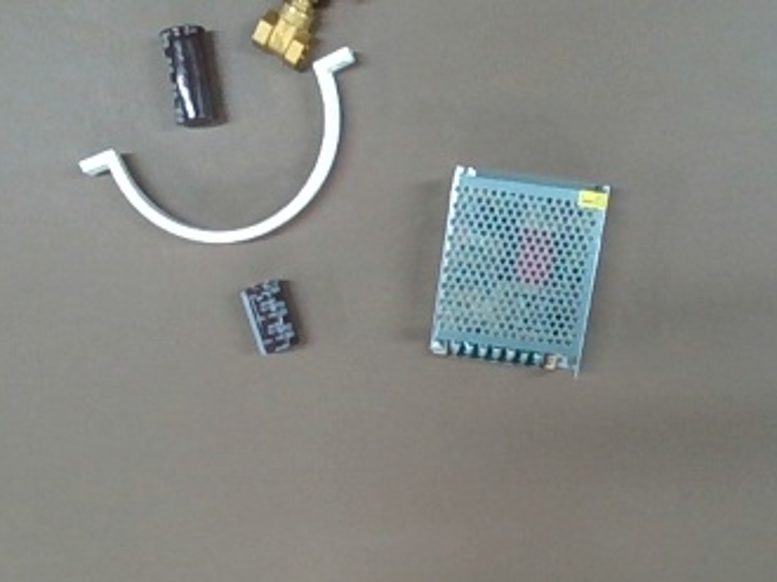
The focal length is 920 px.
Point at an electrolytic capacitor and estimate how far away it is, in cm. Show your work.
Position in the image: (189, 45)
Endpoints: (183, 27), (201, 127)
Size in the image = √((201 − 183)² + (127 − 27)²) = 102 px
Physical size ≈ 6.5 cm
Distance = focal length × physical size ÷ size in the image = 920 × 6.5 ÷ 102 = 58.6 cm
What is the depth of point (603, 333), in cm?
64.4
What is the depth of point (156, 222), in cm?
62.2
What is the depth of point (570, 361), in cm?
61.4
